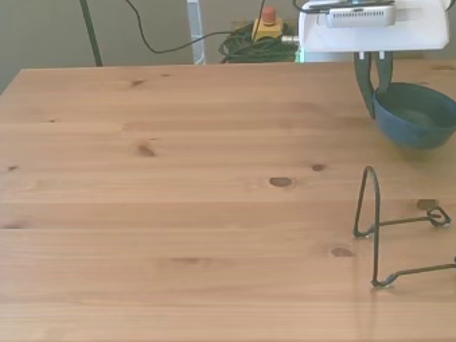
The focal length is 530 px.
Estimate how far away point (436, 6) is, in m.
0.65
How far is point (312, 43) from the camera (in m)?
0.73
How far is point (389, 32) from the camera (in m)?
0.69
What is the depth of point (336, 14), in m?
0.71
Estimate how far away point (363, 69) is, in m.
0.72
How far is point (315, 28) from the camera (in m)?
0.73
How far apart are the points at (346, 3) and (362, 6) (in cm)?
2.8
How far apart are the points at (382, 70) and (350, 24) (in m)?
0.08
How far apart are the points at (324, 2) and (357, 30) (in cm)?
5.7
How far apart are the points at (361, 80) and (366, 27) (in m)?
0.07
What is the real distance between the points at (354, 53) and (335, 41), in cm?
3.1
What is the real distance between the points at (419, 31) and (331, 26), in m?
0.12
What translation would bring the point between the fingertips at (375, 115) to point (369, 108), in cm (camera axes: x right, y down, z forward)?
-1.2, -1.0, -1.1
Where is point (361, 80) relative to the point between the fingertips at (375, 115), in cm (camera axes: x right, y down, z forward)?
-2.5, -4.9, -1.8
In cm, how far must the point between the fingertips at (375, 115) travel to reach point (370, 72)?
6.7
